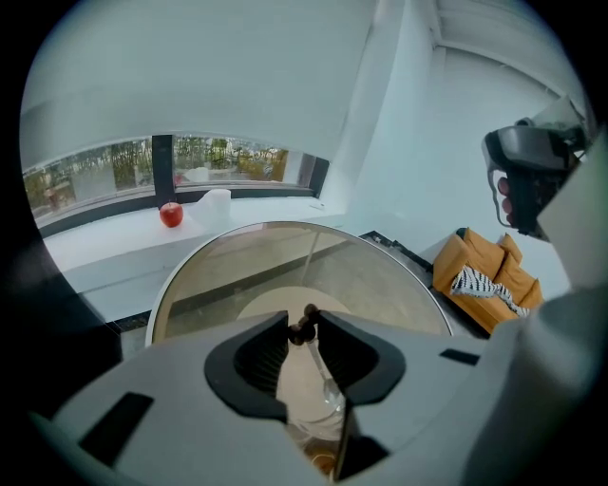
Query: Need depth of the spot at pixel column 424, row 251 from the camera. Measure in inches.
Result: Depth: 57.0 in.
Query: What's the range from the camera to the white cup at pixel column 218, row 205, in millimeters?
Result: 444 mm from the camera.
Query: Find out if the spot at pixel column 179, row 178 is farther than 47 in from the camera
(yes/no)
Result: no
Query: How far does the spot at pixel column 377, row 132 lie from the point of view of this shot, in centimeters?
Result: The camera is 67.0 cm from the spot at pixel column 377, row 132.
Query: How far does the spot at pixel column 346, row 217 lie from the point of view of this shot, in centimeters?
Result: It's roughly 98.6 cm from the lens.
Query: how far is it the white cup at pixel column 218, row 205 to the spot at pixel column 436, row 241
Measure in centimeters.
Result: roughly 204.2 cm
